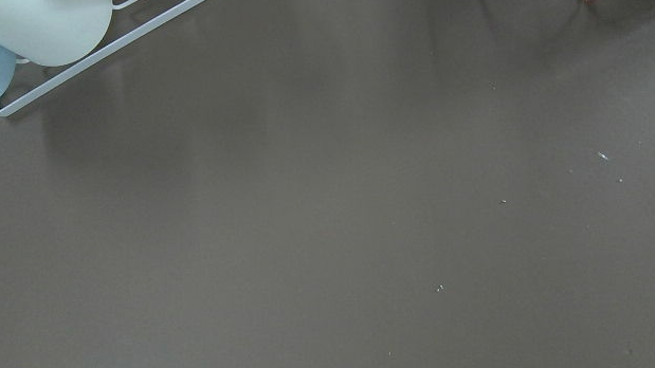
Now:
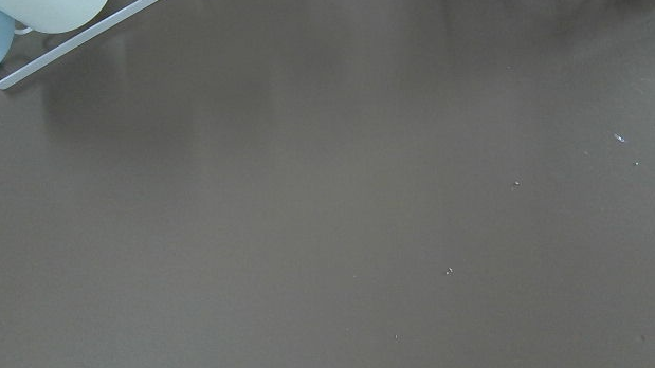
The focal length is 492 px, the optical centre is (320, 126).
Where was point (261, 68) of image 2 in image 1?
[255, 92]
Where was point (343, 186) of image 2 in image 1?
[335, 206]
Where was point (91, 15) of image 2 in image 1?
[89, 47]
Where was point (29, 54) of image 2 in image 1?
[30, 81]
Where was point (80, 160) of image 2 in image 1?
[80, 184]
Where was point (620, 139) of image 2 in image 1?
[604, 156]
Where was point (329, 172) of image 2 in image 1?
[322, 193]
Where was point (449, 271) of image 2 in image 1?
[440, 288]
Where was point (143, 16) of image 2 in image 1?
[140, 44]
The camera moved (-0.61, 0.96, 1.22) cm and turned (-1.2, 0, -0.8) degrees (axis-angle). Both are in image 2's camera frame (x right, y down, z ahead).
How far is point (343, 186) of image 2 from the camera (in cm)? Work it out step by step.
Same point in image 1: (335, 206)
Lens distortion: small
Without the rotation = (335, 206) rotated by (1.2, 0, 0.8) degrees = (334, 196)
Parallax in y = 196 - 186 = 10 px
Pixels from centre = 196 - 126 = 70 px
Depth = (focal length * move down - pixels from centre * move ahead) / parallax = (492 * 0.96 - 70 * 1.22) / 10 = (472.32 - 85.4) / 10 = 386.92 / 10 = 38.7 cm
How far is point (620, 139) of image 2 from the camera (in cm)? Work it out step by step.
Same point in image 1: (604, 156)
Lens distortion: small
Without the rotation = (604, 156) rotated by (1.2, 0, 0.8) degrees = (603, 150)
Parallax in x = 603 - 620 = -17 px
Pixels from centre = 603 - 320 = 283 px
Depth = (focal length * move right - pixels from centre * move ahead) / parallax = (492 * (-0.61) - 283 * 1.22) / (-17) = (-300.12 - 345.26) / (-17) = -645.38 / (-17) = 38.0 cm
